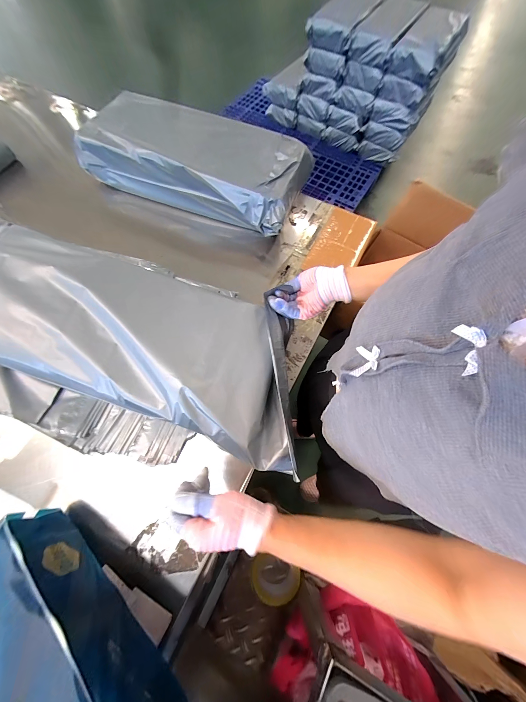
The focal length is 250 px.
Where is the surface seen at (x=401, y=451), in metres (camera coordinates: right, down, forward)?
(0.105, 0.076, 0.189)

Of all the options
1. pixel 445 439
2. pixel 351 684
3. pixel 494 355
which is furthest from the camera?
pixel 351 684

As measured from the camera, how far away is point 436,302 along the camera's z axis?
0.608 ft

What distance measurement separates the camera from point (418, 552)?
262 millimetres

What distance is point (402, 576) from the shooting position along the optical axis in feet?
0.81

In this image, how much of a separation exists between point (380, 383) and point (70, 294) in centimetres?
48.1

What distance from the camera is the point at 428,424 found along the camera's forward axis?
174 mm

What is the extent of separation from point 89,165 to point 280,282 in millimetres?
559

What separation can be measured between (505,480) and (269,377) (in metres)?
0.31

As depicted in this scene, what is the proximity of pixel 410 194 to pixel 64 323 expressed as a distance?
74.9 cm

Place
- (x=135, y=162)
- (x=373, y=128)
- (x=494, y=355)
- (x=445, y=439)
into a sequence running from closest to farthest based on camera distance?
1. (x=494, y=355)
2. (x=445, y=439)
3. (x=135, y=162)
4. (x=373, y=128)

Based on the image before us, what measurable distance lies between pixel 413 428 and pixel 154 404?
13.59 inches

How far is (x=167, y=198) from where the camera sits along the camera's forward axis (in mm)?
656

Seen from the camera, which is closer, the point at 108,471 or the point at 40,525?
the point at 40,525

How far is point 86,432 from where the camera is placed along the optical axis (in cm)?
44.9

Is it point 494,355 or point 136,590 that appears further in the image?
point 136,590

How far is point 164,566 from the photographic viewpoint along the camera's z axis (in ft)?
1.32

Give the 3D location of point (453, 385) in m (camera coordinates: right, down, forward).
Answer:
(0.127, 0.023, 0.166)

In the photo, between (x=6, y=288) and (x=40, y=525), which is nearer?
(x=40, y=525)

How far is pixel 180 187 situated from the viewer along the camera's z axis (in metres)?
0.61

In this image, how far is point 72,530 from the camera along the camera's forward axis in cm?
39.2

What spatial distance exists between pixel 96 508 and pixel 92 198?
901 millimetres

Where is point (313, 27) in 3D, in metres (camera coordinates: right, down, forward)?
(0.237, -1.513, 1.169)
